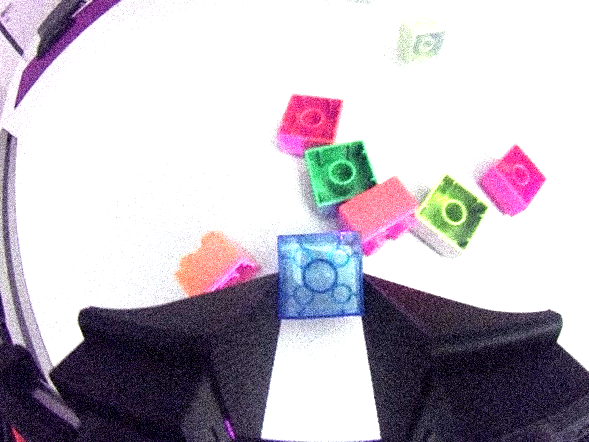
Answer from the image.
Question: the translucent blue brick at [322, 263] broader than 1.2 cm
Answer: Yes

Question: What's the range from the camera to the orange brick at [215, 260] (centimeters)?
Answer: ~11.5 cm

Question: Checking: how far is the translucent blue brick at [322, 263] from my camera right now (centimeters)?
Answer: ~9.8 cm

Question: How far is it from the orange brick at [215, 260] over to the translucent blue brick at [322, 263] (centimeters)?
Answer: ~5.1 cm

